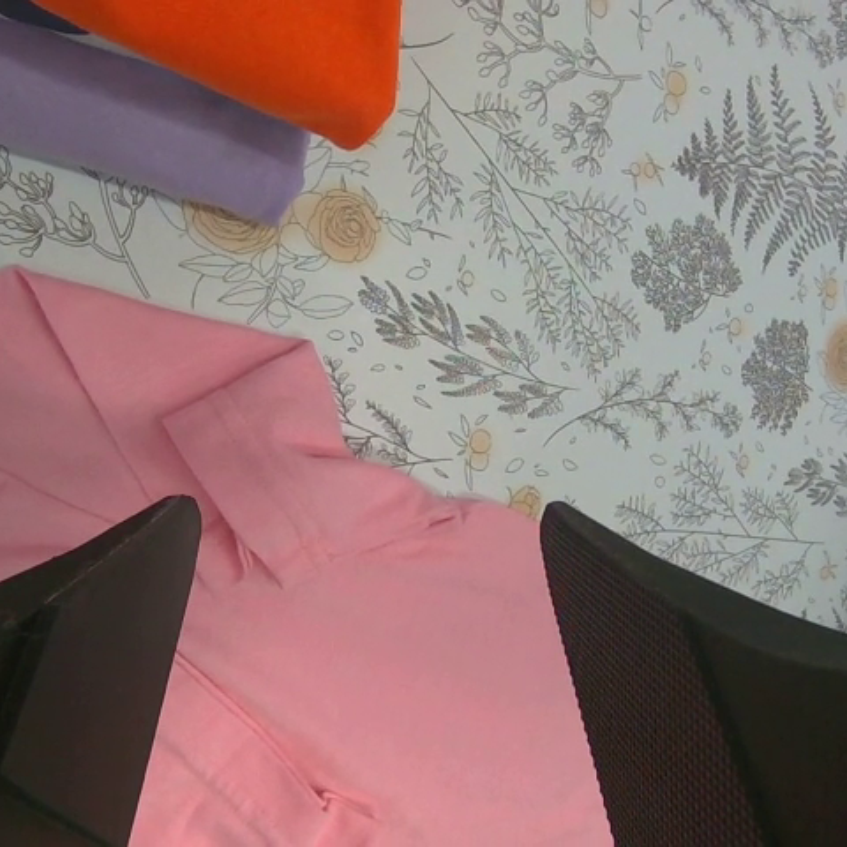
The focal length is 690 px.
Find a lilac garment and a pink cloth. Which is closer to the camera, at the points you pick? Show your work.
Lilac garment: pixel (37, 92), depth ~ 18.6 cm
Pink cloth: pixel (371, 692), depth ~ 28.0 cm
Compare the depths: 18.6 < 28.0
Answer: lilac garment
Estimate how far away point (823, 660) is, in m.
0.065
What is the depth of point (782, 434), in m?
0.377
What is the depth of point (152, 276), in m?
0.228
